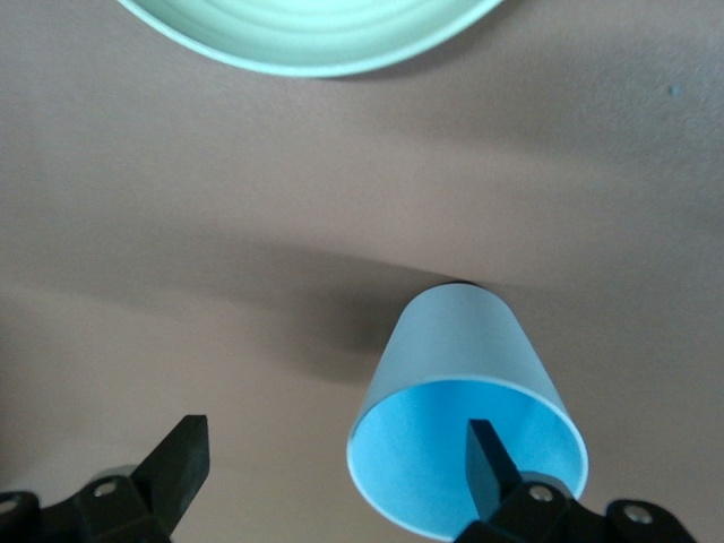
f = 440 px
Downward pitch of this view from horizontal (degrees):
63 deg
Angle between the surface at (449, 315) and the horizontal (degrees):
81 deg
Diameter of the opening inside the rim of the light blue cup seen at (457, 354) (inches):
2.8 inches
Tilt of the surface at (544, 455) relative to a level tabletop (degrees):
88 deg
